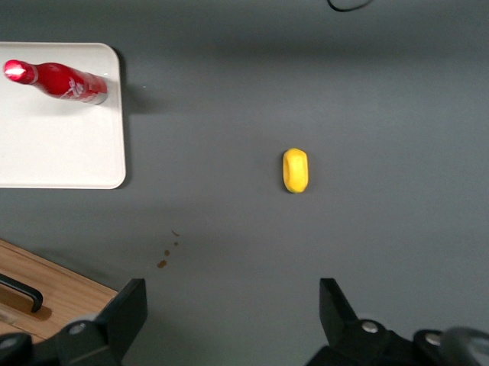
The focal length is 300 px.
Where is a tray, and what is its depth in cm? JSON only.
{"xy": [59, 144], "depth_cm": 55.7}
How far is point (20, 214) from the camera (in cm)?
58.2
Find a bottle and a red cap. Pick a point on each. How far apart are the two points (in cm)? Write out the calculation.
Bottle: at (62, 81), depth: about 41.8 cm
Red cap: at (19, 72), depth: about 36.7 cm
Offset across the image: about 2.2 cm
Depth offset = 41.8 - 36.7 = 5.1 cm
Total distance = sqrt(offset across the image^2 + depth offset^2) = sqrt(2.2^2 + 5.1^2) = 5.6 cm
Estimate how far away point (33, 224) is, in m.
0.585
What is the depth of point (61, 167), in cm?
56.4
